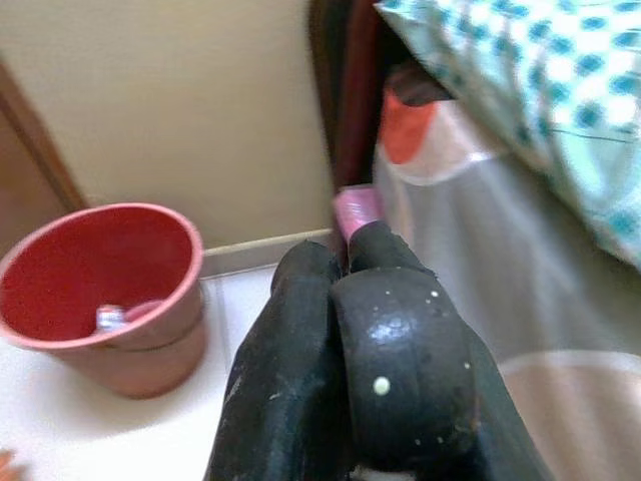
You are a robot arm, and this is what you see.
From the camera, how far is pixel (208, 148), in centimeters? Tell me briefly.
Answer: Pixel (208, 148) sits 70.4 cm from the camera.
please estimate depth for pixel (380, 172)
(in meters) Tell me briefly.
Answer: The distance from the camera to pixel (380, 172) is 0.587 m.
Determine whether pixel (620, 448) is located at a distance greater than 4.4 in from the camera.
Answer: yes
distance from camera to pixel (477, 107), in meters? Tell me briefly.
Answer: The depth of pixel (477, 107) is 0.371 m.
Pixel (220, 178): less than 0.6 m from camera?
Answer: no
